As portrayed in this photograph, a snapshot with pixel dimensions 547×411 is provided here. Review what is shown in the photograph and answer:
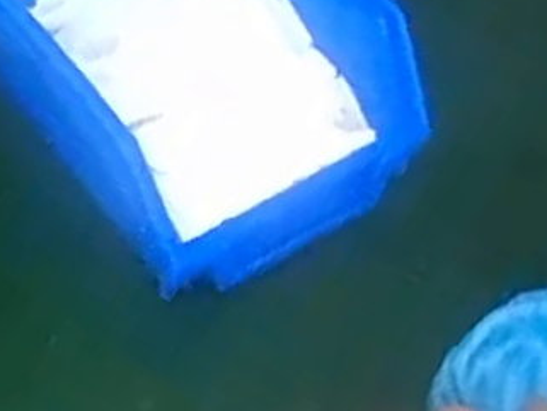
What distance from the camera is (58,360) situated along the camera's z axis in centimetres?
69.7

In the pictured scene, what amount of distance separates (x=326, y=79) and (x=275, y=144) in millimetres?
28

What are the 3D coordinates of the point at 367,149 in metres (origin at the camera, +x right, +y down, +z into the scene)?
(0.031, -0.019, 0.439)

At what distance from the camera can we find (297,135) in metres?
0.454

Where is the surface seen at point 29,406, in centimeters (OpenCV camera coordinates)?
(-13.0, 10.8, 69.5)

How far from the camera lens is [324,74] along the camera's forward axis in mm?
455

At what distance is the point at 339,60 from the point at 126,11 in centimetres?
7.7

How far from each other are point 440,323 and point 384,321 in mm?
35

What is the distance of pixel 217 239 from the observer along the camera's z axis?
41.3 cm

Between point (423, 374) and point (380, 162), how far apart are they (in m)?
0.336

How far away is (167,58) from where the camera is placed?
0.454 m

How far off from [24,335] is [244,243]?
30.5cm

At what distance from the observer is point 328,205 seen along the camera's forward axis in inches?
16.96

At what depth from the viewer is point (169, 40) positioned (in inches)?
17.93

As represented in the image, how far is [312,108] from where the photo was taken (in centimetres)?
45.4

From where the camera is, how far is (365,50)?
17.34 inches

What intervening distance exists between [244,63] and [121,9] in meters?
0.048

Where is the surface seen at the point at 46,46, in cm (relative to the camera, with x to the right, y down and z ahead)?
(-7.2, -5.0, 41.1)
